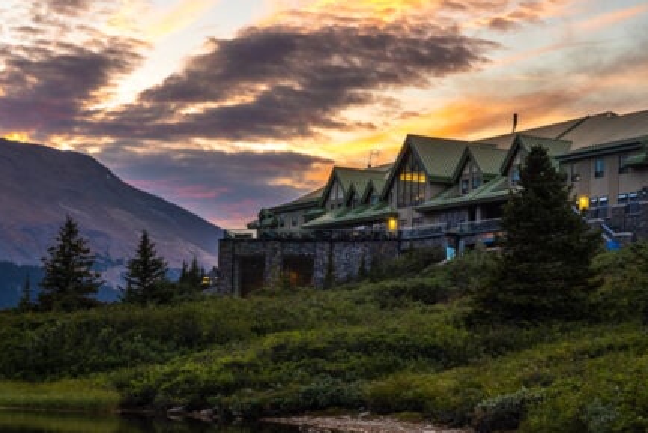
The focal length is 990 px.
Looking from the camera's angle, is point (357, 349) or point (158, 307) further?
point (158, 307)

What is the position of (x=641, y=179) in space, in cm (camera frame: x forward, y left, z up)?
(7094, -2123, 228)

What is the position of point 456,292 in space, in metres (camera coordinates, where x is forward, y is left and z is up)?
(62.78, -8.08, -4.80)

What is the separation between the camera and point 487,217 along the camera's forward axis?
78.1 metres

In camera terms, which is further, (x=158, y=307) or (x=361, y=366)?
(x=158, y=307)

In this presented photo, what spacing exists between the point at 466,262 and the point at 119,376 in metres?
26.9

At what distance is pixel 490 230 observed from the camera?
7531cm

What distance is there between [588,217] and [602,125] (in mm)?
9351

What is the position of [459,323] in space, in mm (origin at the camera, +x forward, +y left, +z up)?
(51481, -6800, -5543)

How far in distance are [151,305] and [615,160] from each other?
34053mm

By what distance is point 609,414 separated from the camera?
27.3m

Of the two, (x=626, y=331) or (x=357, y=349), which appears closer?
(x=626, y=331)

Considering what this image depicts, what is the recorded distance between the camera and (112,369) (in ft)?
177

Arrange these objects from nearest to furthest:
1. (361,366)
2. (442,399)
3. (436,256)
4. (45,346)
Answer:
(442,399), (361,366), (45,346), (436,256)

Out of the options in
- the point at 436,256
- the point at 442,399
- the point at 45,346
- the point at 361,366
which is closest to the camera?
the point at 442,399

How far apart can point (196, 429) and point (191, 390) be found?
7330 mm

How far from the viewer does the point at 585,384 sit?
32928 mm

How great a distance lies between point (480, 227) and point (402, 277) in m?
7.70

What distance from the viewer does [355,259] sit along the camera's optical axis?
80.2 m

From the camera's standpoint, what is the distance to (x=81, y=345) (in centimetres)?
5638

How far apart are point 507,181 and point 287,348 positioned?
104 ft

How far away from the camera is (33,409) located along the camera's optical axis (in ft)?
159

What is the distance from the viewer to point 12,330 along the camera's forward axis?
59.3 m
